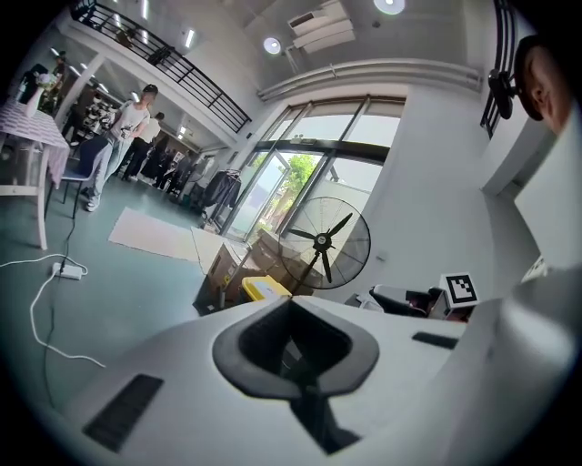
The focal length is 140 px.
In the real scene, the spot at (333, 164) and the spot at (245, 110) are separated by 14.3 feet, point to point.
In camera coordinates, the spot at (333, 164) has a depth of 7.3 feet.
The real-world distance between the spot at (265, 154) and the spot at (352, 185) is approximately 9.0 feet.
